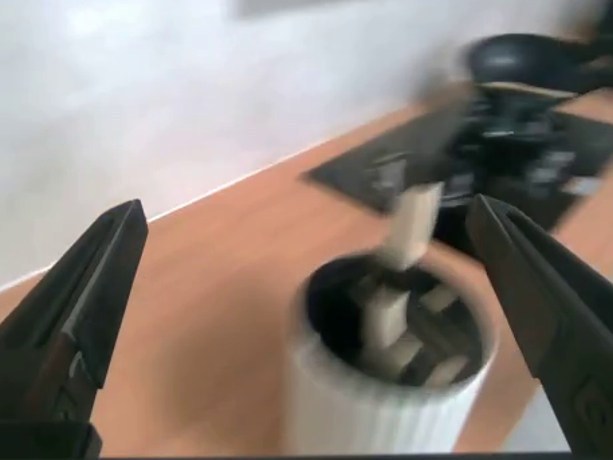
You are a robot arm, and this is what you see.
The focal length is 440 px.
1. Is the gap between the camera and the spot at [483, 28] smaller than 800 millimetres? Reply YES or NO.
NO
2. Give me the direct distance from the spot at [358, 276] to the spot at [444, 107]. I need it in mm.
About 1010 millimetres apart.
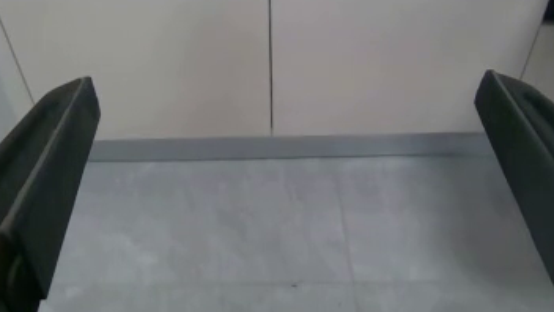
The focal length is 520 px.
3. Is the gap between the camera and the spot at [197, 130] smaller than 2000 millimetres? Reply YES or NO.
YES
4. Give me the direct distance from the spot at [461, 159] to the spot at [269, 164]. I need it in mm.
About 387 millimetres apart.
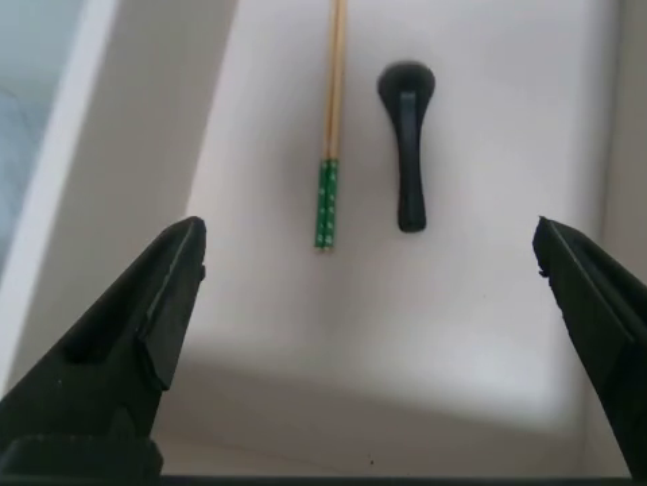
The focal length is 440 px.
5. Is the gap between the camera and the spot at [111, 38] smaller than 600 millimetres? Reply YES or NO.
YES
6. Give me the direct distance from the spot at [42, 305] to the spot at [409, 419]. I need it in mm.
About 254 millimetres apart.
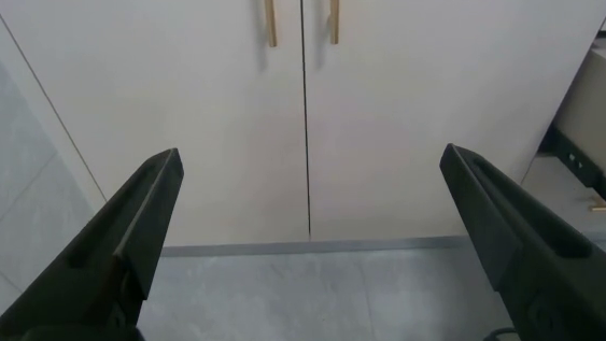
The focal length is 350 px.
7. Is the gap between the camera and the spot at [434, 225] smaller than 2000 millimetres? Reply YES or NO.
YES
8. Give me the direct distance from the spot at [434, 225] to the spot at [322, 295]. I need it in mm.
About 299 millimetres apart.
